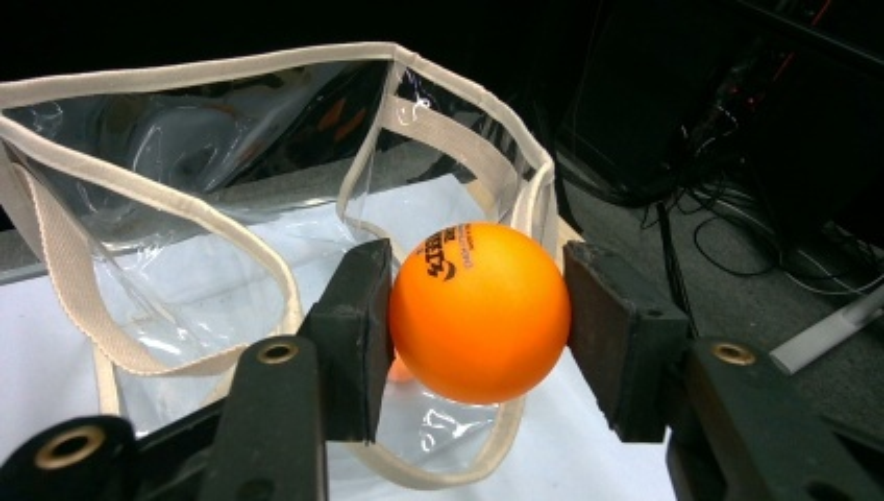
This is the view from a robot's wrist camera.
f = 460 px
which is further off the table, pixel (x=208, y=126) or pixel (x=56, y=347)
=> Pixel (x=208, y=126) is higher.
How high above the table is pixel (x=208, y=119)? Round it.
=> It's 16 centimeters up.
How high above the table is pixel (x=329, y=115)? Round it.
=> It's 14 centimeters up.
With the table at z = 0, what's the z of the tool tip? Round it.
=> I'd estimate 24 centimeters.
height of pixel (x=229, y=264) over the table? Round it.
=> It's 0 centimeters up.
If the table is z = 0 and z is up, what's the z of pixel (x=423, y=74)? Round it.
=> Its height is 17 centimeters.
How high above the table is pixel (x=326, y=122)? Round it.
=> It's 14 centimeters up.
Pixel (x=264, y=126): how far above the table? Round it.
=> Its height is 15 centimeters.
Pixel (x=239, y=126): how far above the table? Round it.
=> It's 15 centimeters up.
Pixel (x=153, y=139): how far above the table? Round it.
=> It's 16 centimeters up.
